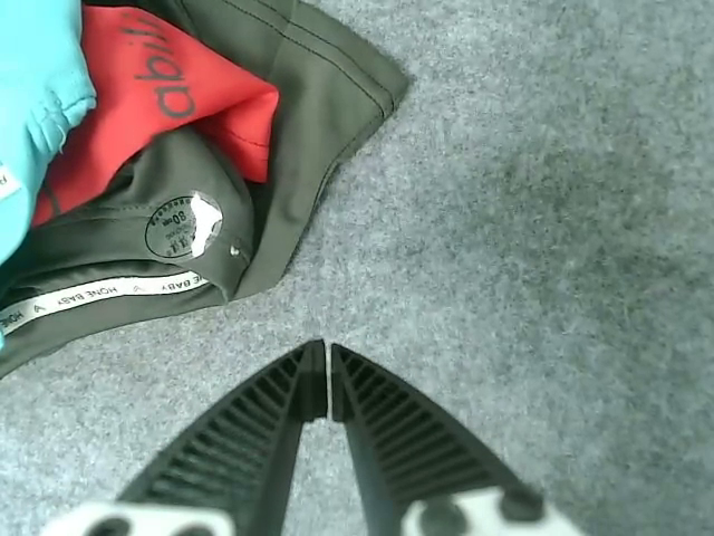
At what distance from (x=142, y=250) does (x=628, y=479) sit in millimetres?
226

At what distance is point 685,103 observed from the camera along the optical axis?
213mm

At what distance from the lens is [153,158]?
18.2 cm

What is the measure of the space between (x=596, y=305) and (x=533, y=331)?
2.8 centimetres

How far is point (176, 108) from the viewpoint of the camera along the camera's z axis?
174mm

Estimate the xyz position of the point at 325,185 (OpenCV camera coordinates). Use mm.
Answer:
(-14, -38, 228)

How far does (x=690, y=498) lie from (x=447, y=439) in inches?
7.51

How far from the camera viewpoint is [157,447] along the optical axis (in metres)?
0.24

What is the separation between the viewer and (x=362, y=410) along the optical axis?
0.10 meters

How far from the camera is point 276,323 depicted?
232 mm

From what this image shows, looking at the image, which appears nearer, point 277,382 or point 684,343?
point 277,382

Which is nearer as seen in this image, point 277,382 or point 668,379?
point 277,382

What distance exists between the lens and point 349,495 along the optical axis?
0.748ft

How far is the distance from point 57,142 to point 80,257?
0.195ft

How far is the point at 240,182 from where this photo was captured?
20.6 cm

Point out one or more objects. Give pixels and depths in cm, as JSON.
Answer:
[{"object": "teal shirt", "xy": [34, 91], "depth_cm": 15.5}, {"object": "red shirt", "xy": [146, 124], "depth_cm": 17.1}, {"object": "dark olive shirt", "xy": [291, 134], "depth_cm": 22.0}, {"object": "round printed label", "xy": [180, 229], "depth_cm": 19.8}, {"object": "pale woven strip", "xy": [102, 295], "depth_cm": 20.5}]

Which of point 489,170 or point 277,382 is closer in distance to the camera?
point 277,382

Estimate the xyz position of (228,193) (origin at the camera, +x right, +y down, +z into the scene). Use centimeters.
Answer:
(-4.9, -2.9, 19.5)
